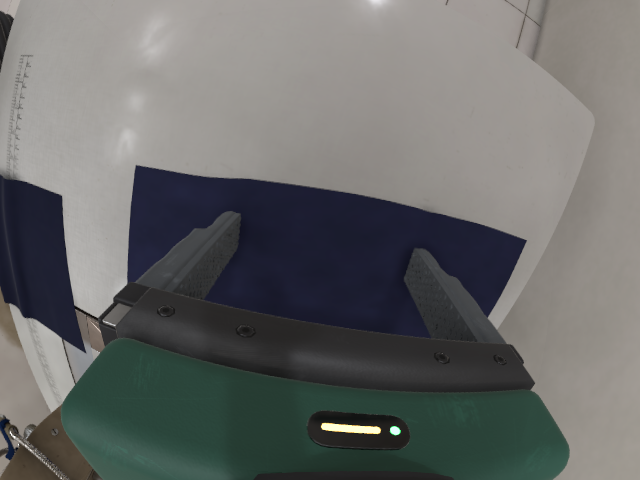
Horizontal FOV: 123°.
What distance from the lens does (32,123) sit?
162mm

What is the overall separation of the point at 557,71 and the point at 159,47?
1.05 m

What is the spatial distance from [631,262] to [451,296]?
1.856 feet

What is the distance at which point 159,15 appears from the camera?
0.463 feet

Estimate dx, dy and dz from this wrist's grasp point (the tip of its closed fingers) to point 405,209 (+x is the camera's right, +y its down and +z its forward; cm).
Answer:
(5.3, -2.5, 0.5)

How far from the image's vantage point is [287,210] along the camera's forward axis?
0.19 meters

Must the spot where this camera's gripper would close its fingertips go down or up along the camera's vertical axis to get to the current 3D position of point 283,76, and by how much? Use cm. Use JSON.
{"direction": "up", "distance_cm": 10.4}

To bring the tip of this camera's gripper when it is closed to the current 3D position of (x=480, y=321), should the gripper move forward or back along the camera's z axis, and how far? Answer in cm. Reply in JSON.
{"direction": "back", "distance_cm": 7.6}

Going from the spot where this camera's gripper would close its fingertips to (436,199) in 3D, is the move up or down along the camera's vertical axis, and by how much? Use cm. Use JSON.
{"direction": "up", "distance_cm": 3.2}

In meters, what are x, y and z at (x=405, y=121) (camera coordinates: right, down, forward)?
(0.053, -0.074, 0.170)

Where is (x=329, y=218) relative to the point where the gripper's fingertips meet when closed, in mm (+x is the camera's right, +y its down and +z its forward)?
(2, -19, 8)

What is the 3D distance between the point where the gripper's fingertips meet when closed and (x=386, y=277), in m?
0.05

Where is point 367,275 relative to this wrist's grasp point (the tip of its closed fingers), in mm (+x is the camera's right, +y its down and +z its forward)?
(30, 20, 23)

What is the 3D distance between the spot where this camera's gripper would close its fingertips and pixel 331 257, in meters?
0.02

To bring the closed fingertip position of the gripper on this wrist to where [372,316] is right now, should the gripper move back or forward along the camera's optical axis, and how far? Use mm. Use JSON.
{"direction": "forward", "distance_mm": 35}

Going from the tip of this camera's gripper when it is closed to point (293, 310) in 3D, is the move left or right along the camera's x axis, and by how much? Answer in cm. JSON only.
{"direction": "left", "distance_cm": 2.4}

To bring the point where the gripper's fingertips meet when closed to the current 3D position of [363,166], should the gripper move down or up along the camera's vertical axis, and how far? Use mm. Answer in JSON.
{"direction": "up", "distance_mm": 51}

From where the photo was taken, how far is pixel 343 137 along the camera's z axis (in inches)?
6.88

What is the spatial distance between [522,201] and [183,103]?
24.9cm

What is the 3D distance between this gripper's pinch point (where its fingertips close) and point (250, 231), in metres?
0.05
